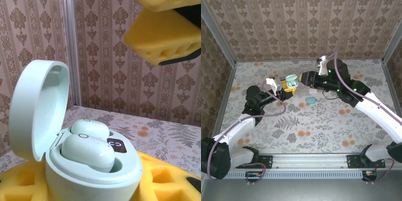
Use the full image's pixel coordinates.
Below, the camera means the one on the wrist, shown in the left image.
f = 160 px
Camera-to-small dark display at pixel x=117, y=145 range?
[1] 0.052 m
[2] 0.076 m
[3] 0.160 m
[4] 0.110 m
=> [2]
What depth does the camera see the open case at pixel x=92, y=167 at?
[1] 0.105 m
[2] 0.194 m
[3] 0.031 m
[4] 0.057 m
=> [4]
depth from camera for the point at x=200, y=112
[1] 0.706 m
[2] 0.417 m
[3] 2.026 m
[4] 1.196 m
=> [1]
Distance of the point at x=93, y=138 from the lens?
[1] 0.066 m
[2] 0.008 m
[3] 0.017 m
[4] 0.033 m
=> [1]
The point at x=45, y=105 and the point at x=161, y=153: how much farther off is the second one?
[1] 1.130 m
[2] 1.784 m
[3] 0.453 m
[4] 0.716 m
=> [3]
